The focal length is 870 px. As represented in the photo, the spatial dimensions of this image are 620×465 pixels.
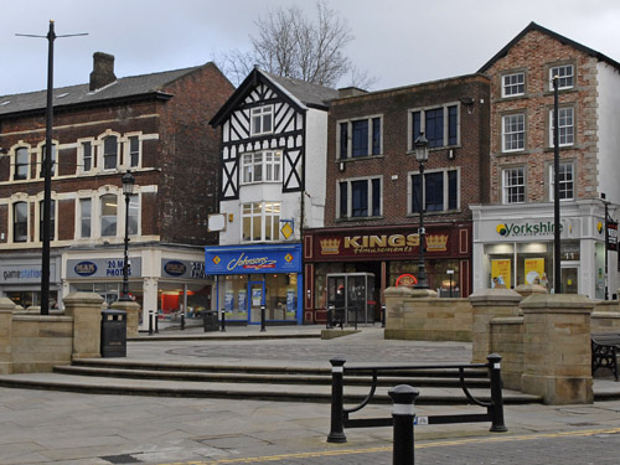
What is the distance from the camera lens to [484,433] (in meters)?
10.9

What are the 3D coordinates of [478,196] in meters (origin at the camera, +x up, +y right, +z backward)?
(1.64, 7.69, -40.10)

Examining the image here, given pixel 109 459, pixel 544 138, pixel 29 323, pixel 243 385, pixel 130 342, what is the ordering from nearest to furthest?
pixel 109 459 → pixel 243 385 → pixel 29 323 → pixel 130 342 → pixel 544 138

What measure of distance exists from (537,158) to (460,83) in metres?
5.11

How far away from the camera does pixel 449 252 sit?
40.2 metres

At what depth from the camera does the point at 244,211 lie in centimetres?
4622

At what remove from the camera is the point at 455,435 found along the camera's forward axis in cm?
1072

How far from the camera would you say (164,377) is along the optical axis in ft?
56.2

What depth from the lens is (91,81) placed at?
5145 cm

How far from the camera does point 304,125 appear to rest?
4465 cm

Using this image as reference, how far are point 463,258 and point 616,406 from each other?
2663cm

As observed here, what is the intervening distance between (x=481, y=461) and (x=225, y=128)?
40.4 meters

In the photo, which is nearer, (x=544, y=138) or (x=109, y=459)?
(x=109, y=459)

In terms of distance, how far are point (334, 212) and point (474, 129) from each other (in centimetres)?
837

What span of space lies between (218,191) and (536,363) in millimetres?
34805

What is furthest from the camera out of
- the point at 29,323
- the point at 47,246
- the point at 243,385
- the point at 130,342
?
the point at 130,342

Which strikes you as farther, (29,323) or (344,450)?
(29,323)

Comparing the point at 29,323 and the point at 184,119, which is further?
the point at 184,119

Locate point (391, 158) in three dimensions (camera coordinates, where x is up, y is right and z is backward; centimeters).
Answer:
(364, 398, -4292)

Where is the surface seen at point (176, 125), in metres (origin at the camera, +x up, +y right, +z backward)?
(5.89, -7.37, -48.05)

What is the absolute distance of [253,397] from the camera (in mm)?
14672

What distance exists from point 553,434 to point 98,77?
44.9 metres

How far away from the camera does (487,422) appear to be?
1164 centimetres
